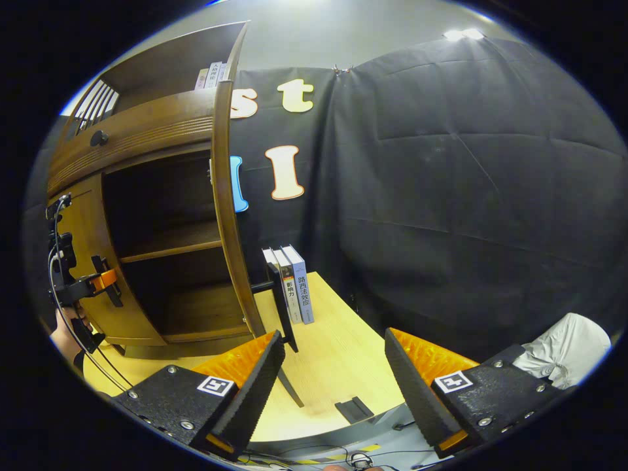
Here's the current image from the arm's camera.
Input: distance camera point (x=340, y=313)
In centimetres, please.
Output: Roughly 64.3 cm
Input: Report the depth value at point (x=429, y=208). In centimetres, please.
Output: Roughly 62.8 cm
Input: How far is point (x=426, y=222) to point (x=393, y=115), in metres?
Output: Roughly 0.518 m
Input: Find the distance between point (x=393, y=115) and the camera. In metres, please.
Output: Roughly 0.678 m
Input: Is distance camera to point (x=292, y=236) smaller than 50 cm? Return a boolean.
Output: False
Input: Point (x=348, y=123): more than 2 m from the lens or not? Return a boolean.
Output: False
